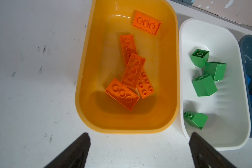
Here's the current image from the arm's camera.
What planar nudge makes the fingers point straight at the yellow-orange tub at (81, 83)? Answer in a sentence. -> The lateral and vertical move bringing the gripper in line with the yellow-orange tub at (81, 83) is 0.080 m to the left and 0.014 m up.
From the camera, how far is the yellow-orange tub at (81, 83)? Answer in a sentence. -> Relative to the camera, the yellow-orange tub at (81, 83) sits at a depth of 0.148 m.
